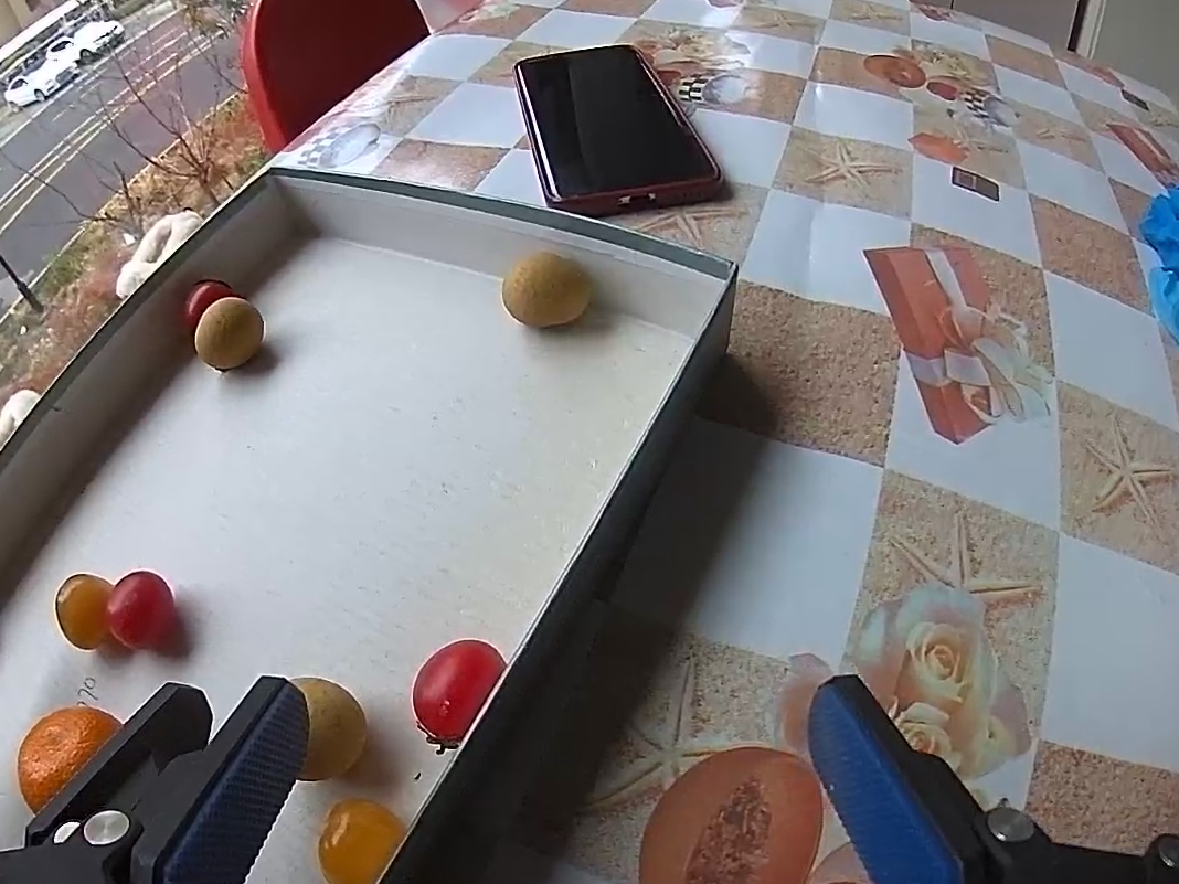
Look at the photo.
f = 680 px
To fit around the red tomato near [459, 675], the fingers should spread 0.6 in.
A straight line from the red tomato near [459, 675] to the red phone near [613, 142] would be 9.6 in long.
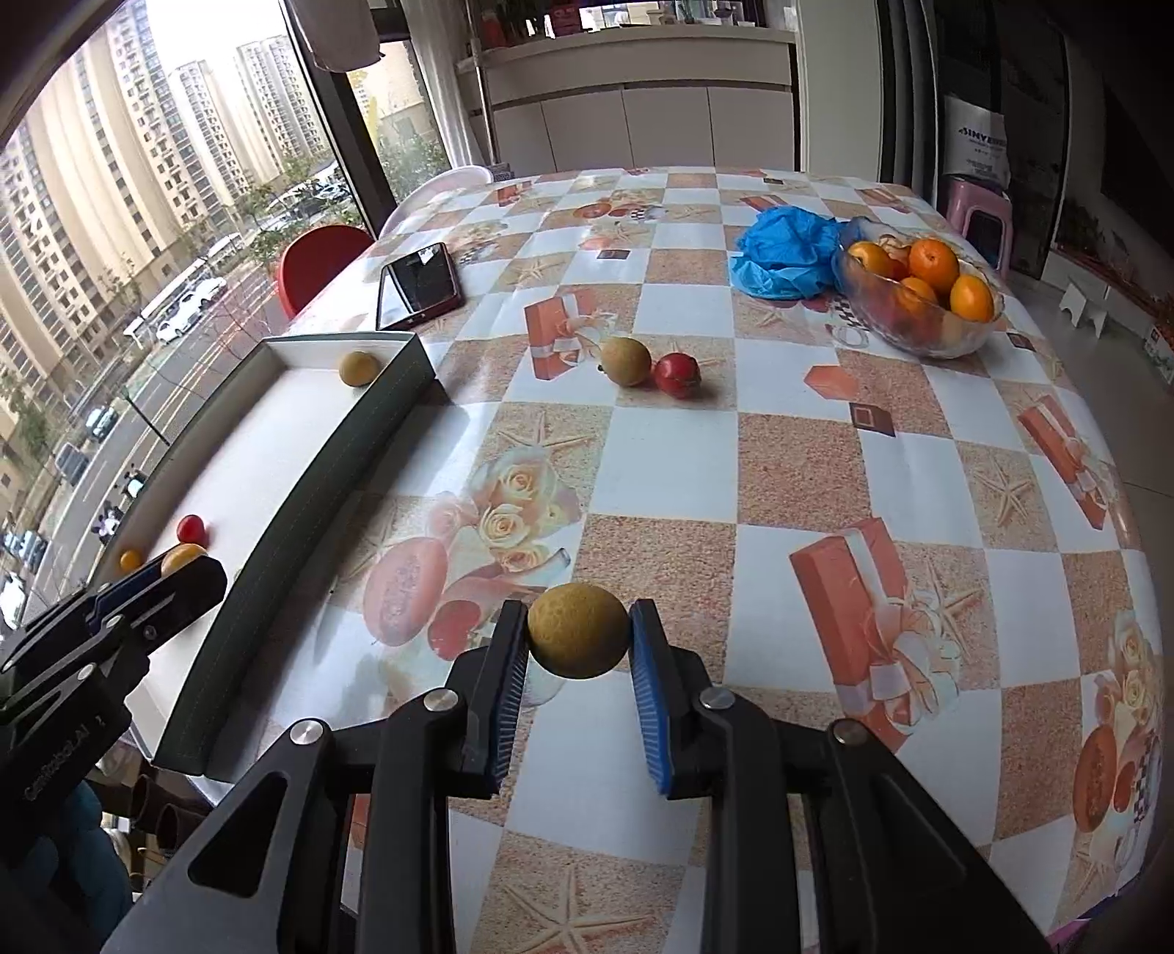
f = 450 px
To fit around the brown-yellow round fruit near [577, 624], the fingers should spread 1.0 in.
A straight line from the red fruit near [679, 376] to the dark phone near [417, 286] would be 10.8 in long.
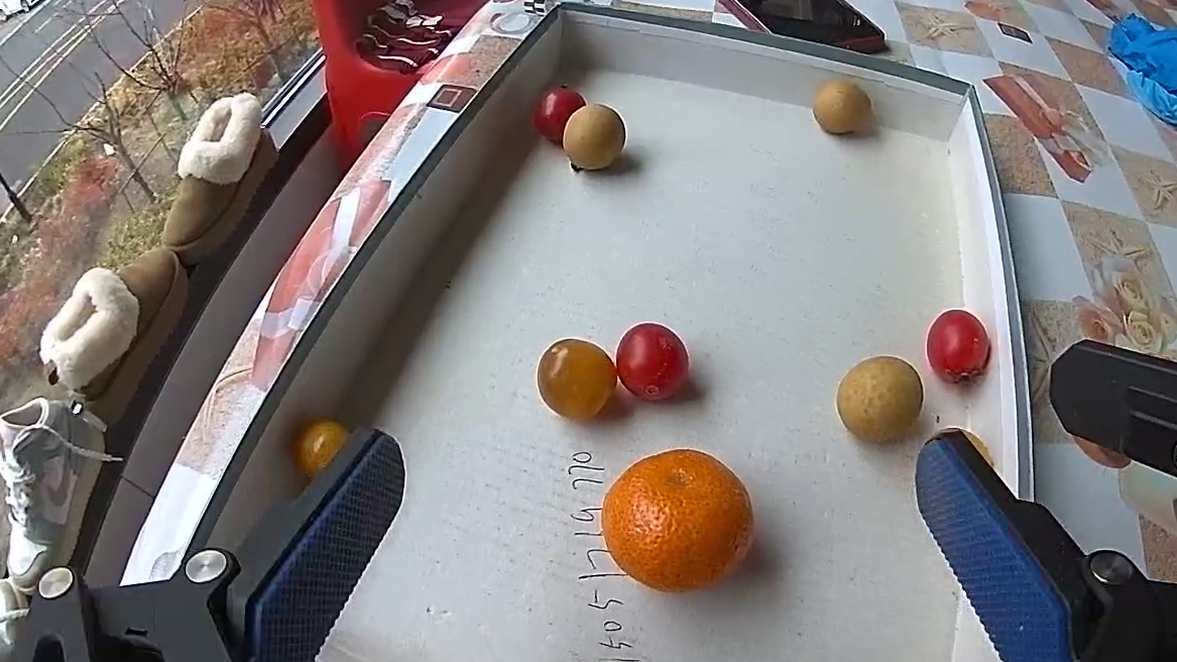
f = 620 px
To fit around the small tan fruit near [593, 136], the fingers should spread 1.0 in.
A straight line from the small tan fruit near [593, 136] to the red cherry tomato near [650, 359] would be 4.1 in long.
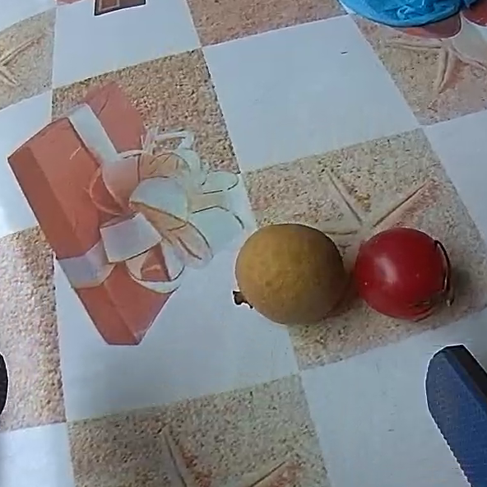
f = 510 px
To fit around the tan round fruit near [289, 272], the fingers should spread 1.1 in.
